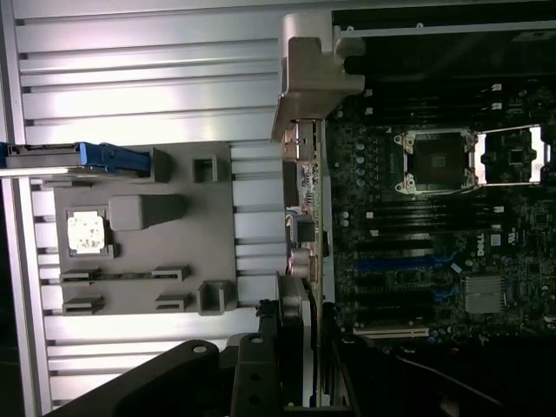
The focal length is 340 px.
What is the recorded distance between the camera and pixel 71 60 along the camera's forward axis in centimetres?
41.5

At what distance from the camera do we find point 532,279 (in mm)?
406

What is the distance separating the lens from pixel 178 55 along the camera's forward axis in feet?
1.348

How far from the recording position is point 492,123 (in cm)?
39.2

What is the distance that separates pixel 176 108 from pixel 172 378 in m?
0.383

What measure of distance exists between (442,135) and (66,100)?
1.496 feet

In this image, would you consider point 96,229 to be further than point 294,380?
Yes

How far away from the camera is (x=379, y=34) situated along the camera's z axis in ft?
0.805

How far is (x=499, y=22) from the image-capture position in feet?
0.810

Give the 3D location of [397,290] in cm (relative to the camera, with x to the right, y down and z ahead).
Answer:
(14.4, 9.3, 40.8)

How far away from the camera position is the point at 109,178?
391 mm

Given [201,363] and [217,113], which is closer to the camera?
[201,363]

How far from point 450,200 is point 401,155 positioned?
7.8cm

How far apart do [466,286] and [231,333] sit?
0.953 ft

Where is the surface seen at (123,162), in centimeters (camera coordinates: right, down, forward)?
(-14.3, -4.6, 31.7)

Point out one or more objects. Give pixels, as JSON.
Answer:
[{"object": "gpu", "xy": [310, 217]}]

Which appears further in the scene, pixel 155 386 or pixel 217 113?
pixel 217 113

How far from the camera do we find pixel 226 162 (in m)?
0.415
